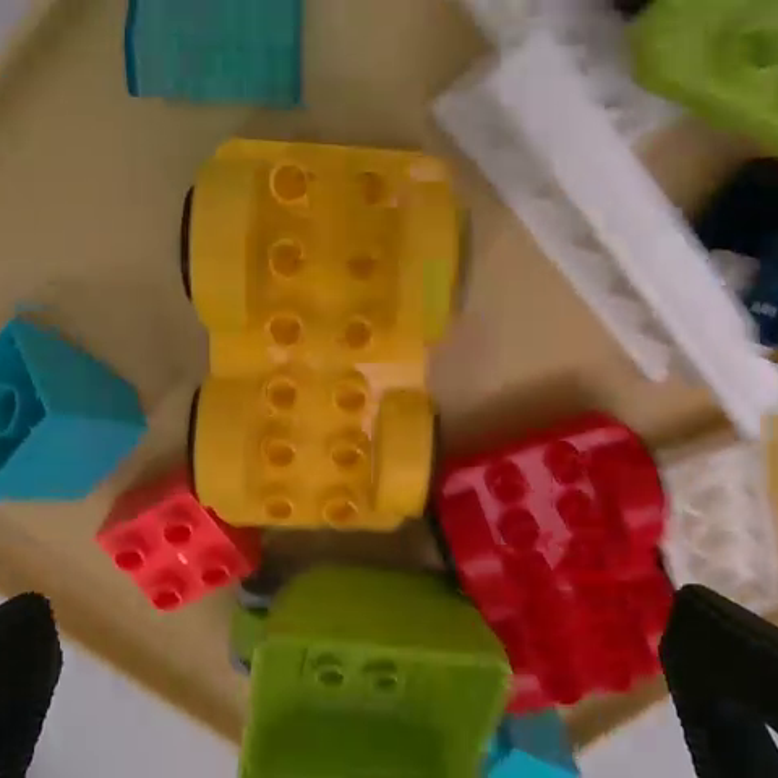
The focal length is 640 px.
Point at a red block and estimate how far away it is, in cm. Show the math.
Location: (174, 547)
Opposite edges: (131, 490), (223, 586)
Apparent size = √((223 - 131)² + (586 - 490)²) = 133 px
Real size ≈ 3.7 cm
Distance from the camera = focal length × real size / apparent size = 640 × 3.7 / 133 = 17.8 cm
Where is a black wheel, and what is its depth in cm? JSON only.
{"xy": [188, 201], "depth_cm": 14.0}
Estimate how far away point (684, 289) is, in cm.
12.7
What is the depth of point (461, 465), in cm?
17.5
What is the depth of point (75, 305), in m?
0.160
